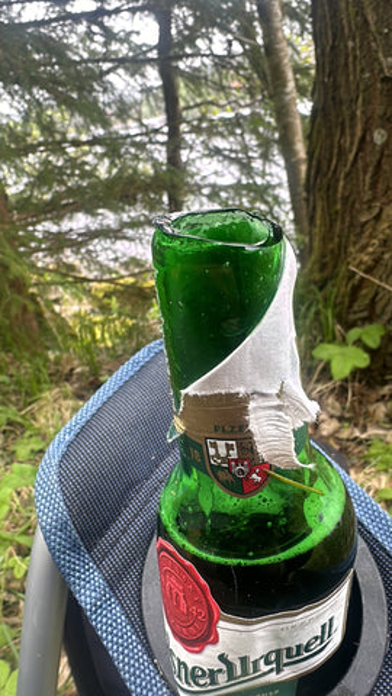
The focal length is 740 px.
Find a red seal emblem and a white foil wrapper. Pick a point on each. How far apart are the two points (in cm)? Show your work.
Red seal emblem: pixel (186, 601), depth ≈ 22.6 cm
White foil wrapper: pixel (269, 377), depth ≈ 20.4 cm
Difference in the image plane ≈ 7.3 cm
Depth difference = 22.6 - 20.4 = 2.2 cm
Distance = sqrt(difference in the image plane^2 + depth difference^2) = sqrt(7.3^2 + 2.2^2) = 7.6 cm
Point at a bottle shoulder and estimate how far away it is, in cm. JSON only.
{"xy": [259, 516], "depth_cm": 23.0}
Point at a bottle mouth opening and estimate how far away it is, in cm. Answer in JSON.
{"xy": [222, 228], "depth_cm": 21.1}
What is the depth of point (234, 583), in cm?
22.0
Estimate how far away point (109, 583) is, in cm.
28.3
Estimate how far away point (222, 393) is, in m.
0.202
